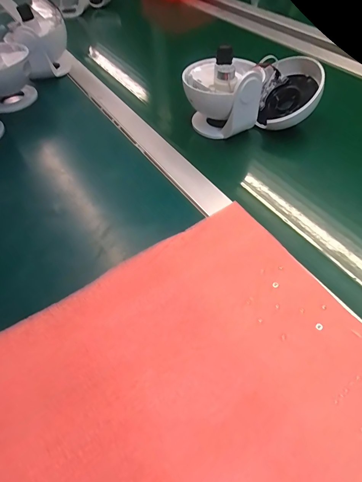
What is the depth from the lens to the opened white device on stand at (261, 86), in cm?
46.3
